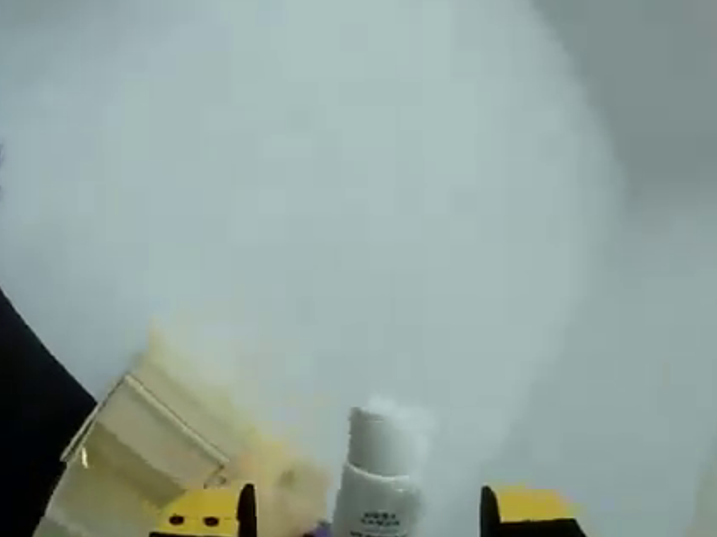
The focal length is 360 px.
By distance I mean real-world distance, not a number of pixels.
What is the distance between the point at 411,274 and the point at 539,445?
0.496 meters

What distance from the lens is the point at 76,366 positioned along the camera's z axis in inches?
14.93

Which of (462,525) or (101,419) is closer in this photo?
(101,419)

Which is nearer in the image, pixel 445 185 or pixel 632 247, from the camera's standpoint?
pixel 445 185

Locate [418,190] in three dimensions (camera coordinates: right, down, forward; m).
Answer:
(0.108, -0.145, 0.652)

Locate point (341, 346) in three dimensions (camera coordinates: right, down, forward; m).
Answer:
(-0.028, 0.123, 0.568)

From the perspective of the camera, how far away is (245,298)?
502mm

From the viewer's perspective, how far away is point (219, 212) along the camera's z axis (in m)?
0.491

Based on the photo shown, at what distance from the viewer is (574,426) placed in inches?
25.50

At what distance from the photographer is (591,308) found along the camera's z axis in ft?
2.813

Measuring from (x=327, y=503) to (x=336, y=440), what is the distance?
0.111 m

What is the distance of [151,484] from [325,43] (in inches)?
27.97

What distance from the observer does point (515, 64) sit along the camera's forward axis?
2.755 feet

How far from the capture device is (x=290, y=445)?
520 millimetres

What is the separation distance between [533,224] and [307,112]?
0.587 m

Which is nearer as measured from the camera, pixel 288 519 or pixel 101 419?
pixel 101 419

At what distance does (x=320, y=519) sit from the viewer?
0.445 meters

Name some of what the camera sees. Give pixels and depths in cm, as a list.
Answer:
- white wall [334,171]: 57.7 cm
